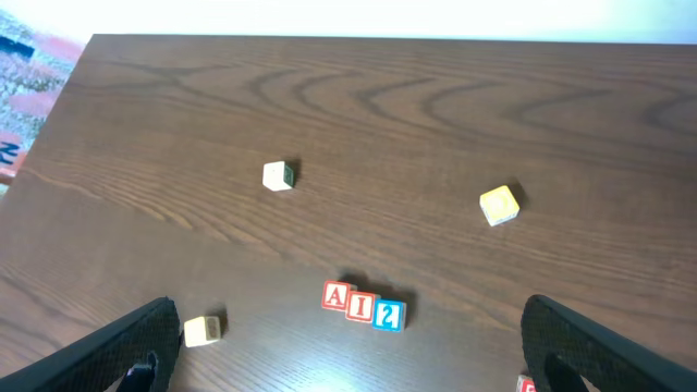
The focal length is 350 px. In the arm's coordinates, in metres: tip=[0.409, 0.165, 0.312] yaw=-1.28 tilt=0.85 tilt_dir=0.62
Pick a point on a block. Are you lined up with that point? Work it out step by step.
Block: pixel (497, 201)
Going straight down, the gripper lands at: (447, 328)
Gap right in the image ≈ 0.064 m
Gap up in the image ≈ 0.125 m
Image right, in the arm's axes = (cos(yaw), sin(yaw)) = (cos(-1.28), sin(-1.28)) = (0.287, -0.958)
Image up, in the arm's axes = (-sin(yaw), cos(yaw)) = (0.958, 0.287)
Move = gap right × image right + gap up × image up = 0.064 × (0.287, -0.958) + 0.125 × (0.958, 0.287) = (0.138, -0.025) m
New position = tip + move = (0.409, 0.165) + (0.138, -0.025) = (0.547, 0.140) m
Length of the move = √(0.138² + (-0.025)²) = 0.140 m
Lined up (within 0.02 m)? 0.140 ≥ 0.02, so no
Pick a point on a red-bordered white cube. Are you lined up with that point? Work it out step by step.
Red-bordered white cube: pixel (362, 299)
Going straight down, the gripper lands at: (447, 328)
Gap right in the image ≈ -0.084 m
Gap up in the image ≈ 0.028 m
Image right, in the arm's axes = (cos(yaw), sin(yaw)) = (cos(-1.28), sin(-1.28)) = (0.287, -0.958)
Image up, in the arm's axes = (-sin(yaw), cos(yaw)) = (0.958, 0.287)
Move = gap right × image right + gap up × image up = -0.084 × (0.287, -0.958) + 0.028 × (0.958, 0.287) = (0.003, 0.089) m
New position = tip + move = (0.409, 0.165) + (0.003, 0.089) = (0.412, 0.254) m
Length of the move = √(0.003² + 0.089²) = 0.089 m
Lined up (within 0.02 m)? 0.089 ≥ 0.02, so no
